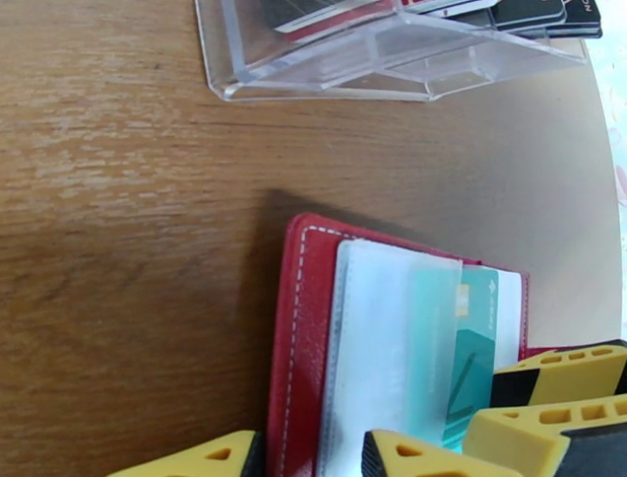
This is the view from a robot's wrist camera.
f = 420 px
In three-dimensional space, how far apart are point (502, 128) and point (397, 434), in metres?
0.149 metres.

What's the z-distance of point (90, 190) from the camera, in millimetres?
69 millimetres.

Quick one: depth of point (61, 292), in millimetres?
64 millimetres.

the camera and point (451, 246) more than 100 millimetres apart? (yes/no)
Yes.

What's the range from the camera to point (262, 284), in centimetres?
9.2 centimetres.

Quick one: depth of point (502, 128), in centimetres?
17.4 centimetres.

